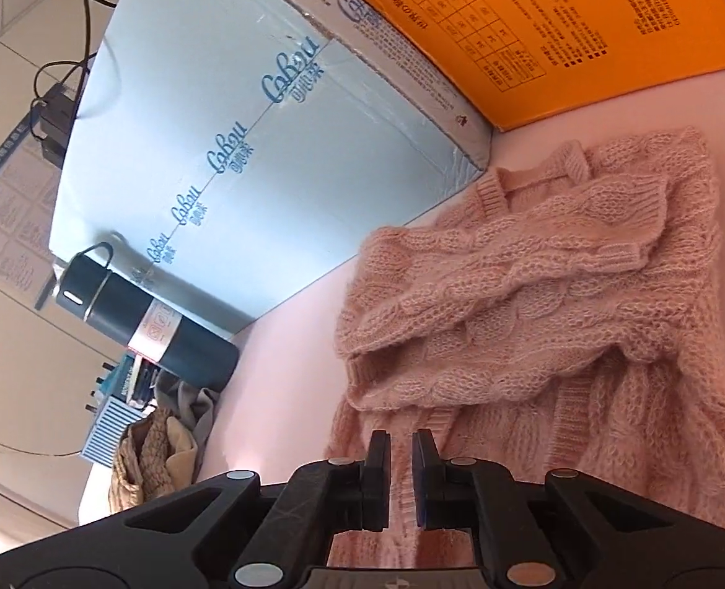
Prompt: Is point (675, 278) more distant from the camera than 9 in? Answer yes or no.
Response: No

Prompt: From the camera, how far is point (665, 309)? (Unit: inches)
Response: 4.7 in

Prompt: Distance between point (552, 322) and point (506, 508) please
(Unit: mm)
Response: 100 mm

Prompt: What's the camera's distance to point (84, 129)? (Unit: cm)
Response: 33.6 cm

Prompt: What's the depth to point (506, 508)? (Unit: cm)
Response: 7.0 cm

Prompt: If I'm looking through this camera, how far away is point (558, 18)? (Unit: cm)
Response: 21.2 cm

